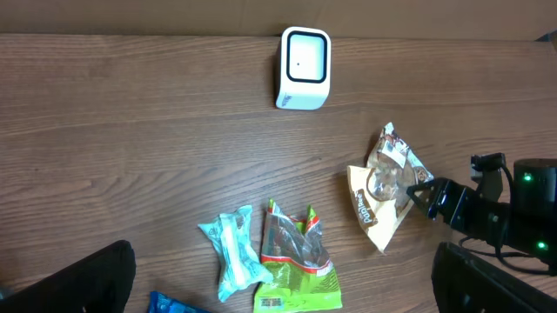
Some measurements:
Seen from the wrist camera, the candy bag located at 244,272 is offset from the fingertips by 2 in to the left.
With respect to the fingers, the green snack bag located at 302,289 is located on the right.
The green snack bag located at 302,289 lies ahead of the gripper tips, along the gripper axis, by 9 in.
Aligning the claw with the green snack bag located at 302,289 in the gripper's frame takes 1 in to the right and 12 in down.
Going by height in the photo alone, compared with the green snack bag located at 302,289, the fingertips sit higher.
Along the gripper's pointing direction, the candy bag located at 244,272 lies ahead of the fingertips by 9 in.
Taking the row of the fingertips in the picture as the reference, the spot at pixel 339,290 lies below it.
